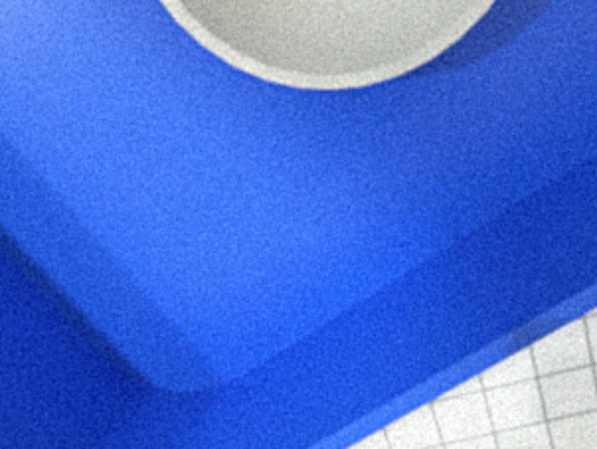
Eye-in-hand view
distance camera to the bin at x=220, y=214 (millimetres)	206
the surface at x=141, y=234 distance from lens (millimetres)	209
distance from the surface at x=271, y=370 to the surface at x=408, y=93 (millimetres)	87
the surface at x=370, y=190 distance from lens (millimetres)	201
